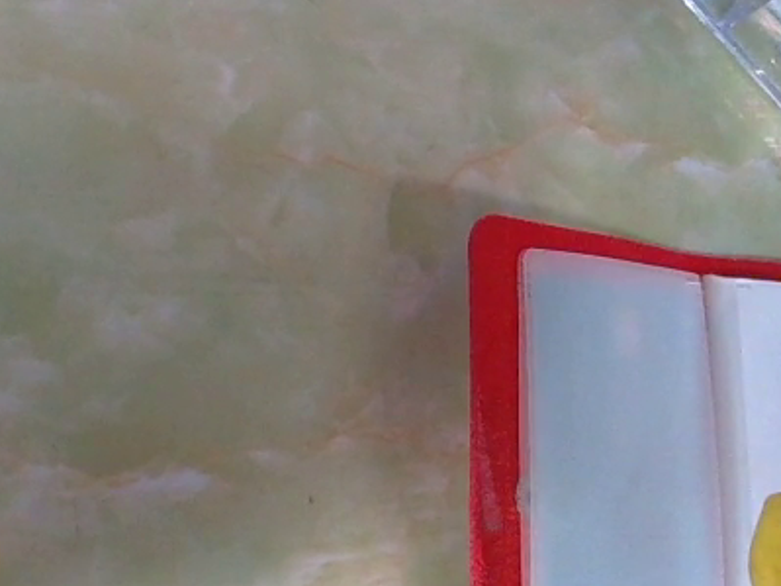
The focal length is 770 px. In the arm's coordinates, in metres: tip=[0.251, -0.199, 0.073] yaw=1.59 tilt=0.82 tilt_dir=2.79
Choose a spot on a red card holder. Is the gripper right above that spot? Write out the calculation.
Red card holder: pixel (502, 242)
Where the gripper would land: (259, 462)
Gap right in the image ≈ 0.051 m
Gap up in the image ≈ 0.047 m
Image right, in the arm's axes = (cos(yaw), sin(yaw)) = (cos(1.59), sin(1.59)) = (-0.019, 1.000)
Image up, in the arm's axes = (-sin(yaw), cos(yaw)) = (-1.000, -0.019)
Move = gap right × image right + gap up × image up = 0.051 × (-0.019, 1.000) + 0.047 × (-1.000, -0.019) = (-0.048, 0.050) m
New position = tip + move = (0.251, -0.199) + (-0.048, 0.050) = (0.203, -0.149) m
Distance to move = √((-0.048)² + 0.050²) = 0.069 m
Lined up (within 0.02 m)? 0.069 ≥ 0.02, so no
